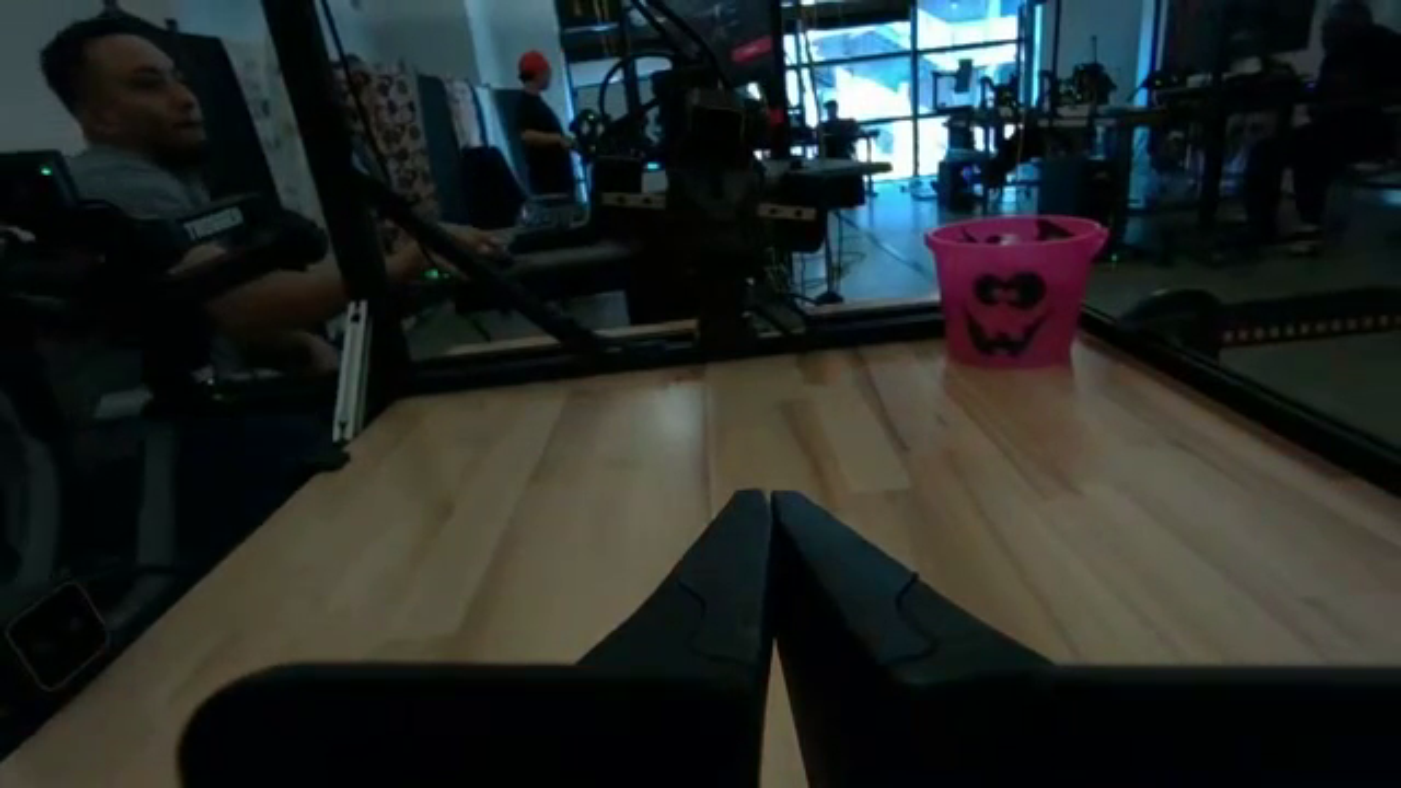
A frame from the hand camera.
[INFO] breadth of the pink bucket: 119 millimeters
